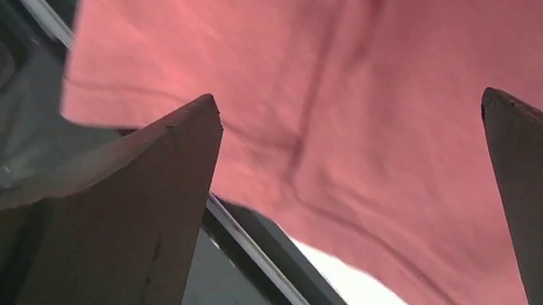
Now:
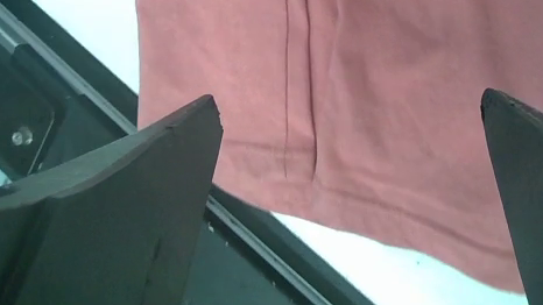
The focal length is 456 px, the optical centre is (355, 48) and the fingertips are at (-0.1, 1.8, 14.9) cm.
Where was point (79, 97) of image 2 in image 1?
[52, 43]
